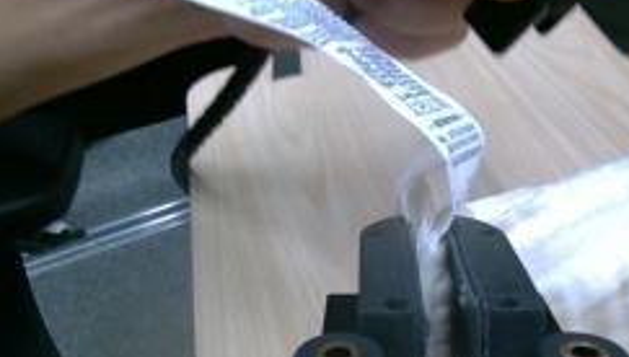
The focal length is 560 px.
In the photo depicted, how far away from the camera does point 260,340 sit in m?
0.244

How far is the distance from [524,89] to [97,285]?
1.166 meters

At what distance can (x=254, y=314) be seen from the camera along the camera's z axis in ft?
0.838

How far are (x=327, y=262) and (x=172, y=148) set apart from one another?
1.404 m

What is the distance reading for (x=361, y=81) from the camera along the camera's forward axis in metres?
0.378

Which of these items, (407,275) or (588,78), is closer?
(407,275)

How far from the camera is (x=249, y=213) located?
30.9 cm

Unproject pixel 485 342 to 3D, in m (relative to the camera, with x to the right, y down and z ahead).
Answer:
(0.023, 0.022, 0.072)

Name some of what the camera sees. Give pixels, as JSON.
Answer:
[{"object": "label", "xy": [348, 37]}]

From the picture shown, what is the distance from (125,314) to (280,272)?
102.9cm

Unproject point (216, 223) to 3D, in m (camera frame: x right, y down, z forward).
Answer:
(-0.052, 0.025, 0.309)

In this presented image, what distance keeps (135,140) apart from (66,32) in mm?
1507

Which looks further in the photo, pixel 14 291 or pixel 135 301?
pixel 135 301

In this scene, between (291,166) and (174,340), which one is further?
(174,340)

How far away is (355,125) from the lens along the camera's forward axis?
1.125ft

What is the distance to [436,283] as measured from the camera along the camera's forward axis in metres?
0.094

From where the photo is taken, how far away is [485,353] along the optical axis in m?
0.072

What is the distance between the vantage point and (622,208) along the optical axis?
114 millimetres
